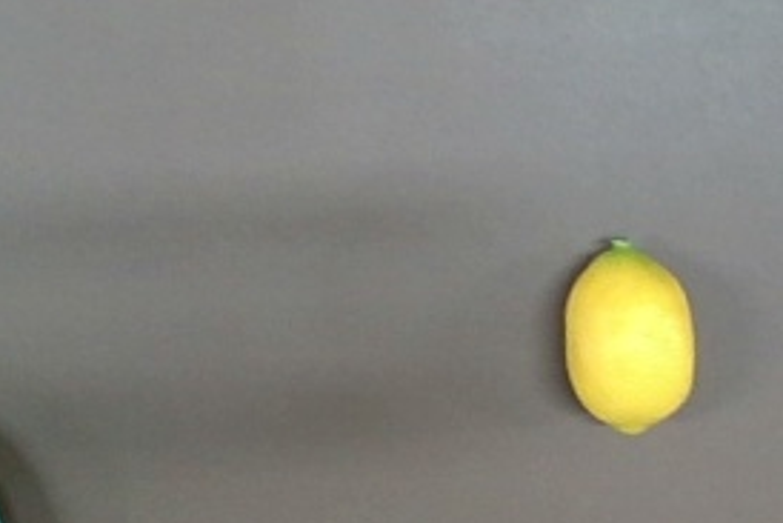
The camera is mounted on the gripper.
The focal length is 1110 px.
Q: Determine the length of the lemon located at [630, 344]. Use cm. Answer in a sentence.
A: The length of the lemon located at [630, 344] is about 9.0 cm.
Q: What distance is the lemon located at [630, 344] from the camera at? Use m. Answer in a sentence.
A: From the lens, the lemon located at [630, 344] is about 0.511 m away.
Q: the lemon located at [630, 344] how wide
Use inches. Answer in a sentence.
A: Measured across, the lemon located at [630, 344] comes to 2.3 in.
